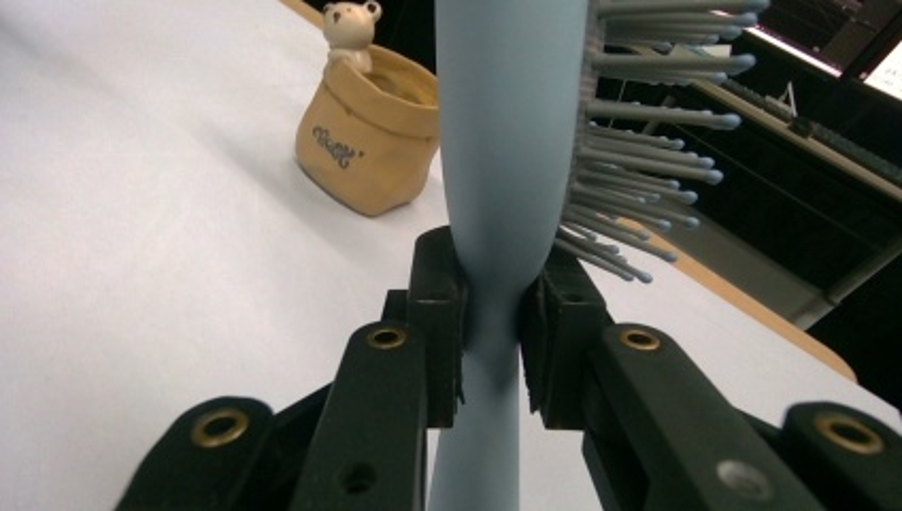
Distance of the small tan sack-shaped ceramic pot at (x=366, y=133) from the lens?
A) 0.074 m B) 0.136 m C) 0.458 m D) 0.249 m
D)
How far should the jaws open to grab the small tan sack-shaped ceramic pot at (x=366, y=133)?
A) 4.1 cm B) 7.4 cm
B)
